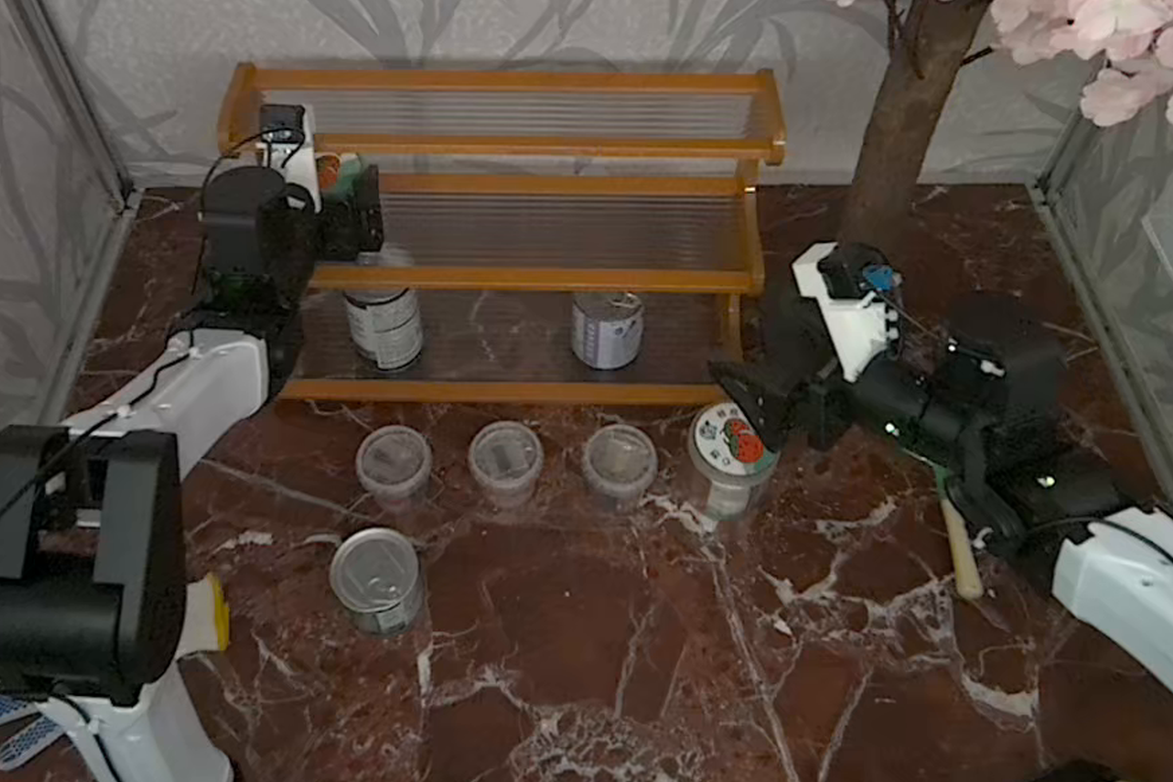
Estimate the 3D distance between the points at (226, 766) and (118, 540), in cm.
26.3
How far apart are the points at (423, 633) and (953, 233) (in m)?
0.77
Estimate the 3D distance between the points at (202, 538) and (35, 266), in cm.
39.5
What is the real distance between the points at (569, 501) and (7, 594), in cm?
55.9
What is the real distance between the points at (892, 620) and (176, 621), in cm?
63.7
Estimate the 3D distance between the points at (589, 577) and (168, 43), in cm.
73.7
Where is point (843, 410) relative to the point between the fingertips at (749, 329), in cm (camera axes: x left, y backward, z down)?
-5.0, 7.7, 5.2
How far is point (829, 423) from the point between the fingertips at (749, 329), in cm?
10.8
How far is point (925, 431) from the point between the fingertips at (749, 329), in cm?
16.2
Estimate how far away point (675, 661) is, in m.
0.86
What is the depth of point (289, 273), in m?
0.78
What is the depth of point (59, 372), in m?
1.11
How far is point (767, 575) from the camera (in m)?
0.91
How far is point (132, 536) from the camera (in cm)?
49.3
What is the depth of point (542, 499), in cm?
96.4
